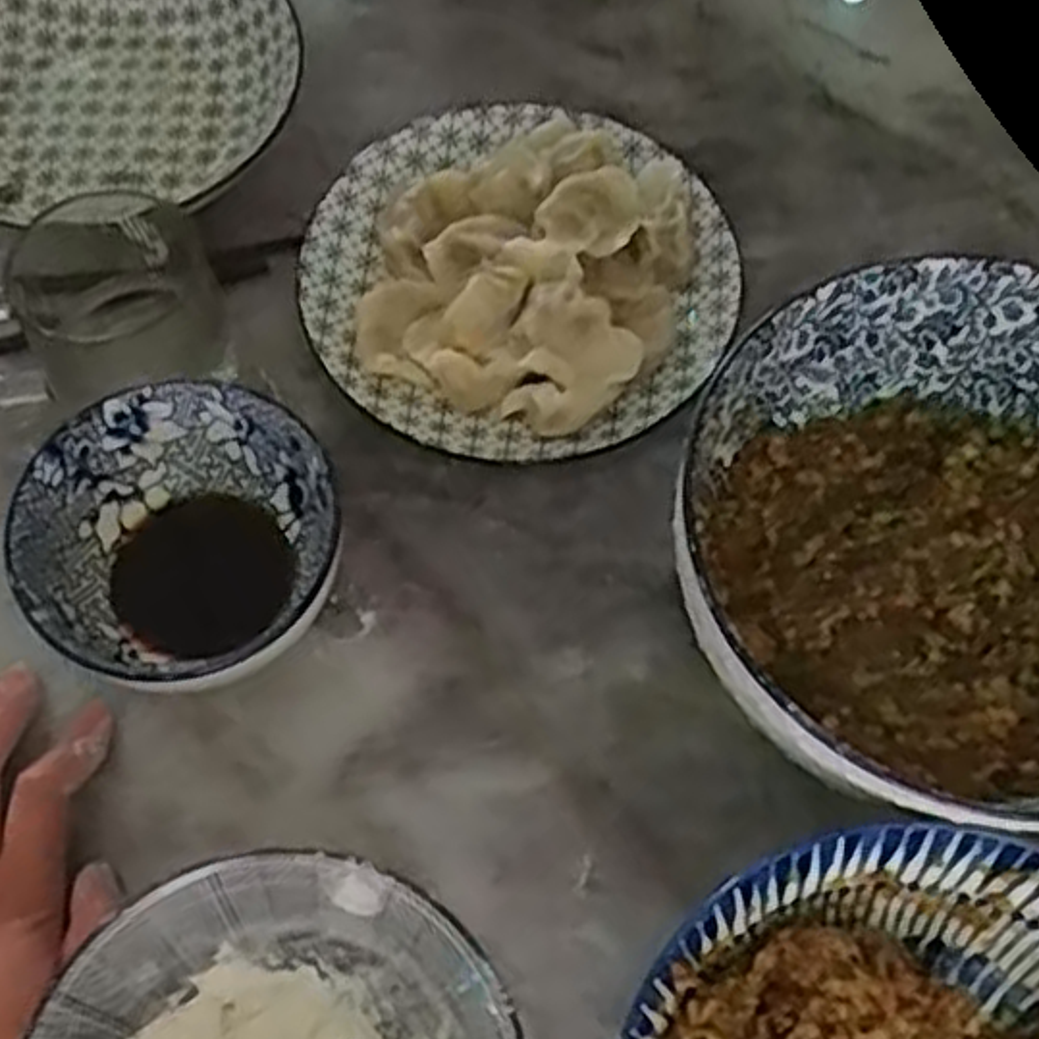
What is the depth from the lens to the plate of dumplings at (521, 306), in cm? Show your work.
Edges: (298, 284), (742, 284)
True size across the view ≈ 20.7 cm
Size in pixels = 742 - 298 = 444 px
Focal length ≈ 1190 px
Depth = focal length · true size / size in pixels = 1190 · 20.7 / 444 = 55.5 cm
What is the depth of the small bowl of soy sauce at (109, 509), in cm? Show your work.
Edges: (3, 536), (340, 536)
True size across the view ≈ 13.7 cm
Size in pixels = 340 - 3 = 337 px
Depth = focal length · true size / size in pixels = 1190 · 13.7 / 337 = 48.4 cm
